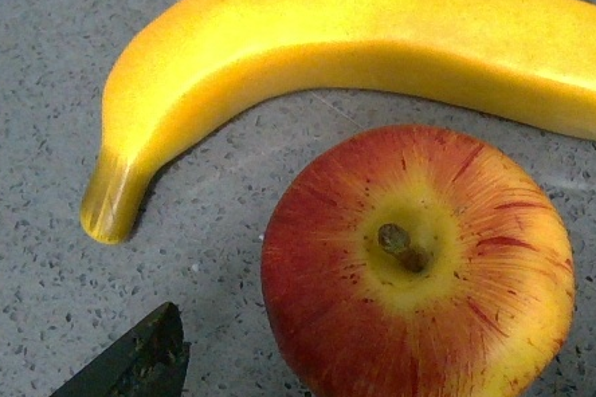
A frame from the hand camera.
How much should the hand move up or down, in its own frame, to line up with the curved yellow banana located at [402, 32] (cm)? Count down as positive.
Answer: -3.3
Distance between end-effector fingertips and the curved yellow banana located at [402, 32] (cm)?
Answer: 8.4
